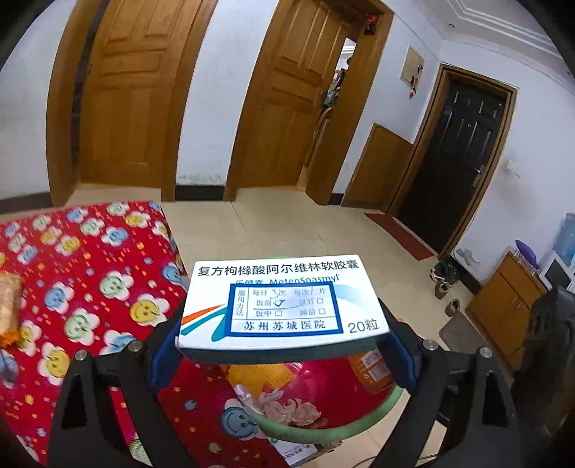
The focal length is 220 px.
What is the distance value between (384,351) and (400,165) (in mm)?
2533

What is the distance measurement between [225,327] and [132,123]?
167.5 cm

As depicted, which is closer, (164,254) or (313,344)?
(313,344)

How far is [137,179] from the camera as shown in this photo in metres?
1.342

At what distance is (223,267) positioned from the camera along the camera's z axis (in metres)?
0.106

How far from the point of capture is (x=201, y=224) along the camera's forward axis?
125.5 centimetres

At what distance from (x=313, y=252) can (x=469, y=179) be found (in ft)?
5.979

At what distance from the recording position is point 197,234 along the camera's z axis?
46.11 inches

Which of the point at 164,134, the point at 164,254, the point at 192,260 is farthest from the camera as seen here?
the point at 164,134

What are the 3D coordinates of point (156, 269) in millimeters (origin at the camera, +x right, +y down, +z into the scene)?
(-140, 34, 211)

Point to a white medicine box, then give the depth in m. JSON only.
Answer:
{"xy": [282, 306], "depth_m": 0.091}

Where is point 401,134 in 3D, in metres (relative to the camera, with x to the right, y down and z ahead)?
(1.214, -1.078, 1.873)

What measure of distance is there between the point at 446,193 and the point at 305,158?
1.555m

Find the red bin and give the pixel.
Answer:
(359, 392)

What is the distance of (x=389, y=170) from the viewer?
2102mm

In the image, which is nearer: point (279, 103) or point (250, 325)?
point (250, 325)

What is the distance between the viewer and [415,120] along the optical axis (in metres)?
1.821

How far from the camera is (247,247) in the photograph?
3.954 feet

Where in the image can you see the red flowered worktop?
(90, 259)

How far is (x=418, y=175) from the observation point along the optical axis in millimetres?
2127
